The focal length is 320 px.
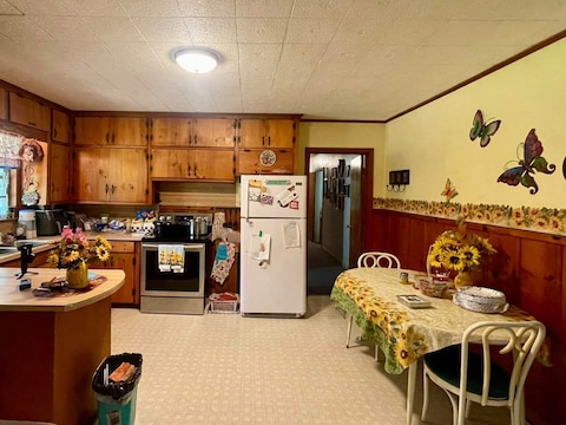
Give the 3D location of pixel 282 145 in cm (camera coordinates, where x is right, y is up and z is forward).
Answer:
(-3, 87, 409)

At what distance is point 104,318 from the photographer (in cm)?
208

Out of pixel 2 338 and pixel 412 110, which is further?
pixel 412 110

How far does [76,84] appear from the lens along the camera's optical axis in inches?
110

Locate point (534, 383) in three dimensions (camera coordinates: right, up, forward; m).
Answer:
(1.59, -1.08, 2.29)

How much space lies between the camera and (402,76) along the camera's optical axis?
2.71 metres

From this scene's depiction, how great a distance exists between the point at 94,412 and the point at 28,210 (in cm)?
249

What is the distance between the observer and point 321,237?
840 cm

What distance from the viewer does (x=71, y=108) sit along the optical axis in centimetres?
366

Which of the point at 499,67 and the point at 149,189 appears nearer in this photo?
the point at 499,67

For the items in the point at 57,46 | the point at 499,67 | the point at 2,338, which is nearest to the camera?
the point at 2,338

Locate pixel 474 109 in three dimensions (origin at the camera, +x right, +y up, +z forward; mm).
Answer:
(1568, 867, 2769)

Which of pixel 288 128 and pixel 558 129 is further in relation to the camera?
pixel 288 128

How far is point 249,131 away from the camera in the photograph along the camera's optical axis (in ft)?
13.3

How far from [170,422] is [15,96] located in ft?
10.6

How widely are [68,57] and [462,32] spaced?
269 cm

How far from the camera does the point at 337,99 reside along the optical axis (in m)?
3.41

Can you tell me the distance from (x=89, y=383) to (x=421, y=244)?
3187 millimetres

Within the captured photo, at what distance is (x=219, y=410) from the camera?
7.16 ft

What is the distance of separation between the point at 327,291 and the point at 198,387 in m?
2.69

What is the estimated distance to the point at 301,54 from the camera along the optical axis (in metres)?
2.25

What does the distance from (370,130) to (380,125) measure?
0.14m

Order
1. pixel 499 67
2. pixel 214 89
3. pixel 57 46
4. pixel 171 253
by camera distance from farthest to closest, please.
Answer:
pixel 171 253, pixel 214 89, pixel 499 67, pixel 57 46
